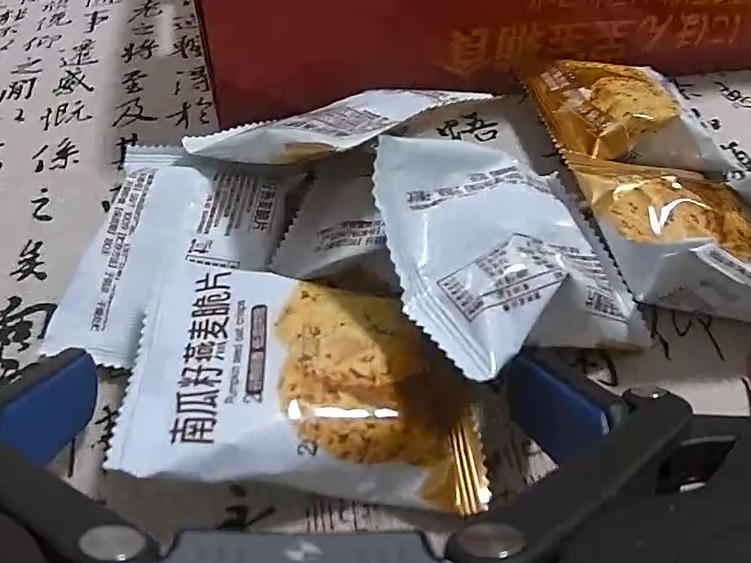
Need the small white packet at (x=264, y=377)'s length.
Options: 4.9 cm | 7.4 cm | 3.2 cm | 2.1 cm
7.4 cm
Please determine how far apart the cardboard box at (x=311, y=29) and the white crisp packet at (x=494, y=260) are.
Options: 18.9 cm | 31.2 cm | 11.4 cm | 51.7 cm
11.4 cm
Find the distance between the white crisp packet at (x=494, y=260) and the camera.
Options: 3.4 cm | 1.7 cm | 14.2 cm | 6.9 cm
14.2 cm
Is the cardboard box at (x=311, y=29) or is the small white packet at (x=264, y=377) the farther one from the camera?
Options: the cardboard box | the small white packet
the cardboard box
